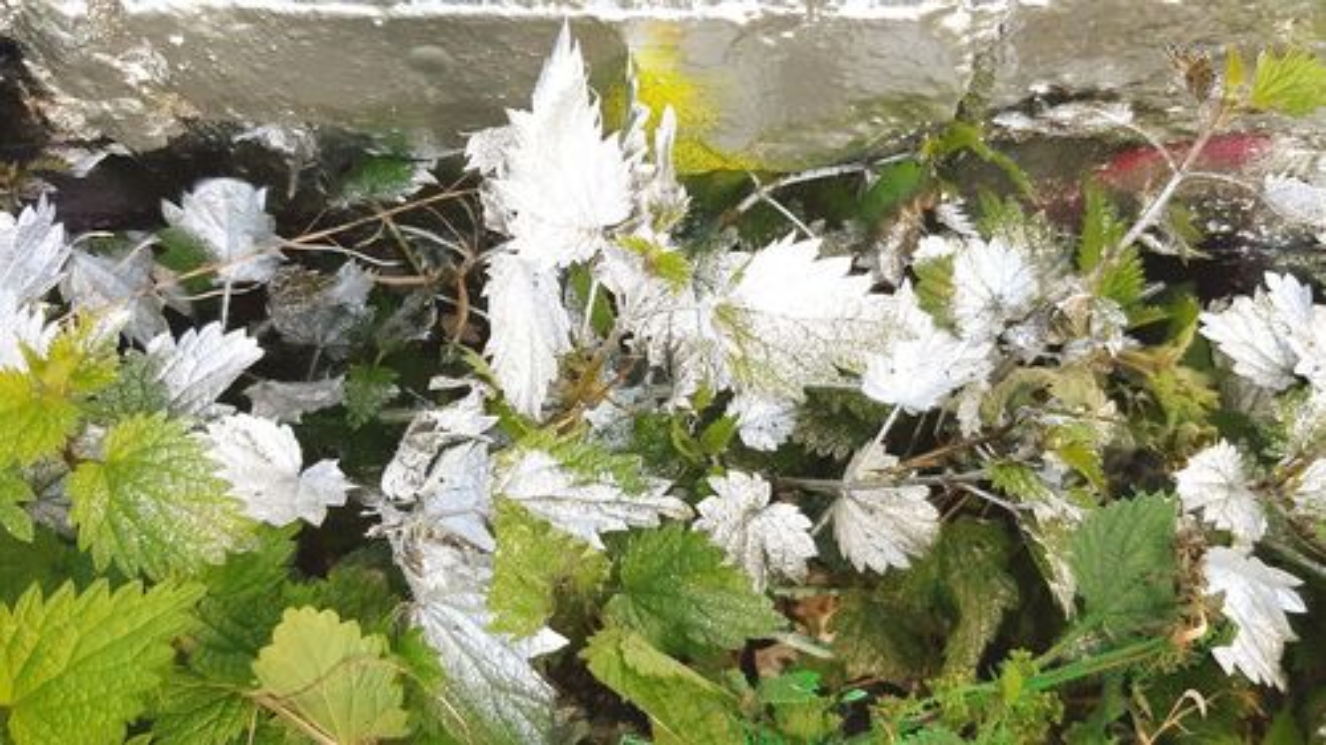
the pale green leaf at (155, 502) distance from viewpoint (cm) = 63
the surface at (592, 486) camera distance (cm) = 66
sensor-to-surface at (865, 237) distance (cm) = 76
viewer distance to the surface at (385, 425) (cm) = 75
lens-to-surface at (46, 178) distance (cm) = 74
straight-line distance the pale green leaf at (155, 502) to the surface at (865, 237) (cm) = 27
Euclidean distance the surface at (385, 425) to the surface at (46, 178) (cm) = 15
